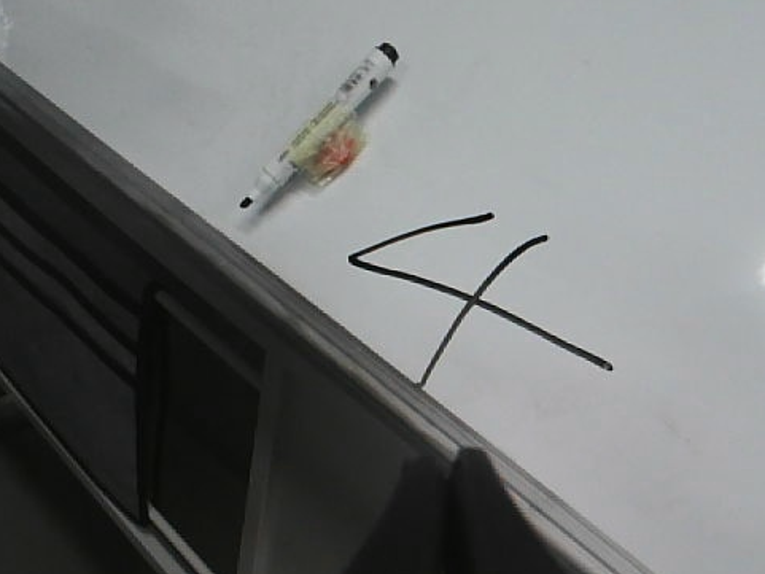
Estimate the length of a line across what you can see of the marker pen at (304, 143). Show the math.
Real size ≈ 13.3 cm
Endpoints: (245, 207), (393, 49)
Size in the image = √((393 − 245)² + (207 − 49)²) = 216 px
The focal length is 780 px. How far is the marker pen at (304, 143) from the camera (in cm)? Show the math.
Distance from the camera = focal length × real size ÷ size in the image = 780 × 13.3 ÷ 216 = 48.0 cm
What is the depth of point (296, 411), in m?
0.556
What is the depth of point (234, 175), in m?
0.502
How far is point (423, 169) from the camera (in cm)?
45.9
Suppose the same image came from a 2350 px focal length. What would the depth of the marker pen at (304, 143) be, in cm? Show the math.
Distance from the camera = focal length × real size ÷ size in the image = 2350 × 13.3 ÷ 216 = 144.7 cm
